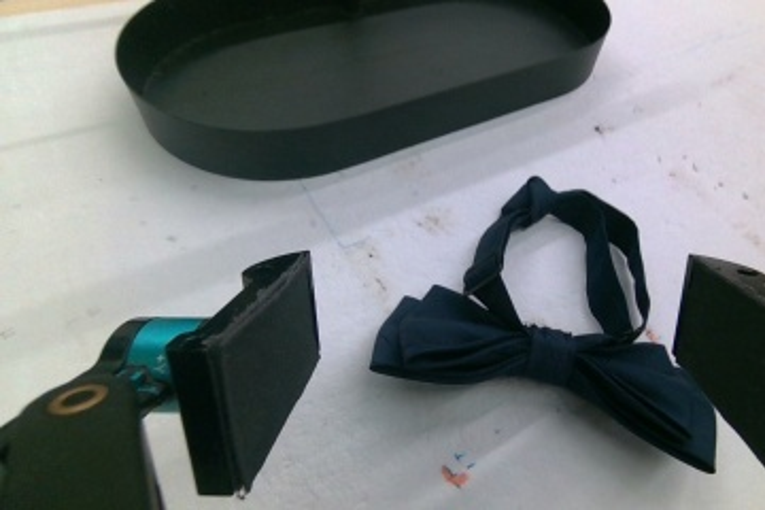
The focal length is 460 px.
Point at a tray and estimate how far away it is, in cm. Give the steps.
Location: (285, 90)
Endpoints: (130, 90), (570, 90)
Size in pixels = 570 - 130 = 440 px
Physical size ~ 25.3 cm
Distance from the camera = focal length * physical size / size in pixels = 460 * 25.3 / 440 = 26.4 cm
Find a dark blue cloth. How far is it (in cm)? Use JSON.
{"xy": [451, 341], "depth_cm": 15.6}
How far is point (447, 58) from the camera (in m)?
0.311
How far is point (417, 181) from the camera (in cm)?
23.8
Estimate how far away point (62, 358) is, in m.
0.166
